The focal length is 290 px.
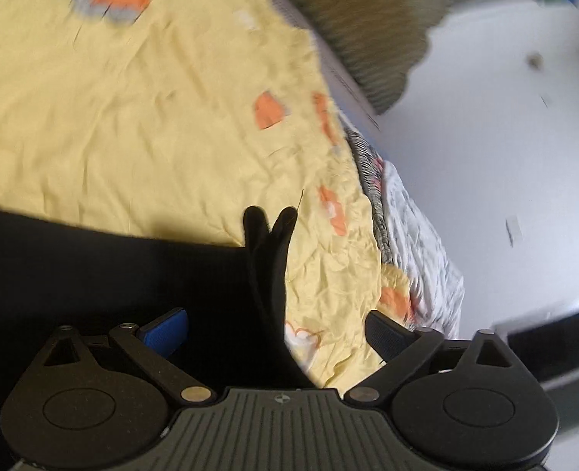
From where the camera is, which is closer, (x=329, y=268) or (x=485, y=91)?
(x=329, y=268)

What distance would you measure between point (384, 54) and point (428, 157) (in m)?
0.739

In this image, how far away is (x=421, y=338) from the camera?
0.289 feet

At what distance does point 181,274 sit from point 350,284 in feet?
0.792

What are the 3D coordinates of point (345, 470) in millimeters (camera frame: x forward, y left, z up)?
(36, -10, -40)

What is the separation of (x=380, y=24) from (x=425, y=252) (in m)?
1.124

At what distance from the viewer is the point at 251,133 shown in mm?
277

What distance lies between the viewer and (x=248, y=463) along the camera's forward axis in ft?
0.121

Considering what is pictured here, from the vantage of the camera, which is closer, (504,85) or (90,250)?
(90,250)

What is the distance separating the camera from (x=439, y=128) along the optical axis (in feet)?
5.425

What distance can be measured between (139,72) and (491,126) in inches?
81.50

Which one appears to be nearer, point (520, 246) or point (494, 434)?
point (494, 434)

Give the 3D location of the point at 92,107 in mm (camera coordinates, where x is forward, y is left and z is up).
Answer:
(132, 120, 80)

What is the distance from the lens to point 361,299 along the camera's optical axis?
42.7 cm

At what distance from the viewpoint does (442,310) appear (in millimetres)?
892

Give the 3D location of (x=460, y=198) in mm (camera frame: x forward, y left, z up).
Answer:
(1609, -1109, 246)

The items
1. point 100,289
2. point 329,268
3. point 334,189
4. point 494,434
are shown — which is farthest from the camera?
point 334,189

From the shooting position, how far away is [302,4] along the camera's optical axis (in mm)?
946

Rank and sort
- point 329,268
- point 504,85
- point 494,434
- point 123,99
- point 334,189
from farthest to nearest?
point 504,85 > point 334,189 > point 329,268 > point 123,99 > point 494,434

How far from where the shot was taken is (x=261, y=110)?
12.26 inches

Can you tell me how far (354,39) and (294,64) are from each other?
0.988 meters

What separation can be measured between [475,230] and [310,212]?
5.652 ft

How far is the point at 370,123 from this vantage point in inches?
52.85
